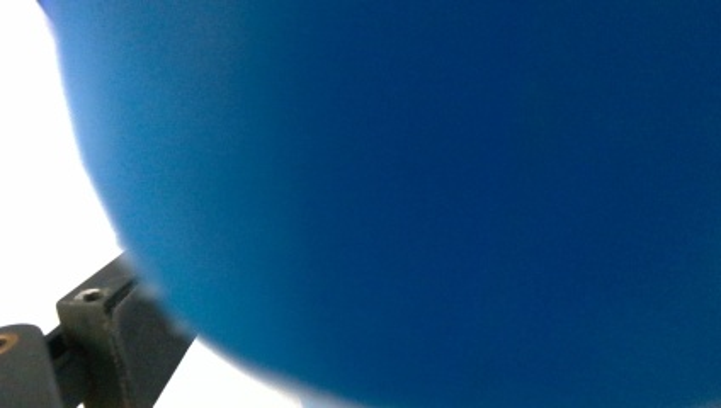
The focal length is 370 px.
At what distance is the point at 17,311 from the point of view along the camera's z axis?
0.163 metres

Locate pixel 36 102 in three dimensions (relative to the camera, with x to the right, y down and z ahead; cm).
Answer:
(-21.5, -6.7, 24.4)

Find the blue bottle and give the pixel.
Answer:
[425, 170]

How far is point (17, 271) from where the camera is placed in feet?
0.571

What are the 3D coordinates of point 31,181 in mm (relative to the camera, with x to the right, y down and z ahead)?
(-184, -13, 206)

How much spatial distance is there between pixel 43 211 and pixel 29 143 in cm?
6.0

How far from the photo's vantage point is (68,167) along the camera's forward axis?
0.211 m

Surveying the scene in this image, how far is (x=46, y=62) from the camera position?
0.271 meters

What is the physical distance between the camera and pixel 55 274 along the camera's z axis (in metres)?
0.173

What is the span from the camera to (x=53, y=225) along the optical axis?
189mm

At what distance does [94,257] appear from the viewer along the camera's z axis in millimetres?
177

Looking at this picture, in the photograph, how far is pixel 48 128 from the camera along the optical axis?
230mm
